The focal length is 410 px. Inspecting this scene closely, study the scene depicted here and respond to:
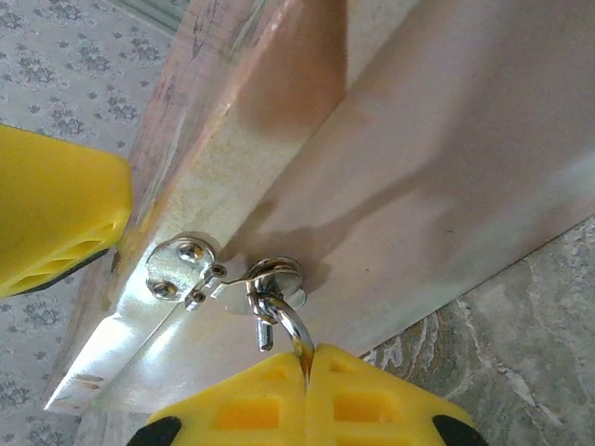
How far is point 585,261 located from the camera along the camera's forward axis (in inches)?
3.59

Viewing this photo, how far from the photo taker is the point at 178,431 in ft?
0.201

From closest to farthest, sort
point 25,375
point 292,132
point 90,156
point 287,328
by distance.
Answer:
point 292,132
point 287,328
point 90,156
point 25,375

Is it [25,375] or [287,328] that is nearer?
[287,328]

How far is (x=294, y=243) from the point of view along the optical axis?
0.087 meters

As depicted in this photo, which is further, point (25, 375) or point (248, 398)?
point (25, 375)

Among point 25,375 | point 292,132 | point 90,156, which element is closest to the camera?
point 292,132

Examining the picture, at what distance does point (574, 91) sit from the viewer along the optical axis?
0.068m

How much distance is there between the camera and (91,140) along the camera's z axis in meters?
0.657

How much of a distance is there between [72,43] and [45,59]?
51 millimetres

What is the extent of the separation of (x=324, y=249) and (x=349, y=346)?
0.056 metres

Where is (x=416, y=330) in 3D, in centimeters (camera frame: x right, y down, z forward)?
(3.7, 3.3, 12.5)

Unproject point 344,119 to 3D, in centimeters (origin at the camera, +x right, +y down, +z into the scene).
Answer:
(0.8, -1.7, 6.6)

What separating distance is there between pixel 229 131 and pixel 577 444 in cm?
9.1

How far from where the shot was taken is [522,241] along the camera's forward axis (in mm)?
98

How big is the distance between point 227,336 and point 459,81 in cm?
9.0

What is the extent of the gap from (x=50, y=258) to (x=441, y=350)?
11.6cm

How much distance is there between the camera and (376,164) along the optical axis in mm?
74

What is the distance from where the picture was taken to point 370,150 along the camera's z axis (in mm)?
71

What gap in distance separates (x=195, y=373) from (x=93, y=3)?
28.97 inches

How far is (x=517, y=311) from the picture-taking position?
0.331ft

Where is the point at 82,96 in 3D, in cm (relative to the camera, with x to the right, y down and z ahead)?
(-34.7, -20.5, 65.3)

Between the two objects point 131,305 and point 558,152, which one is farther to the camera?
point 131,305
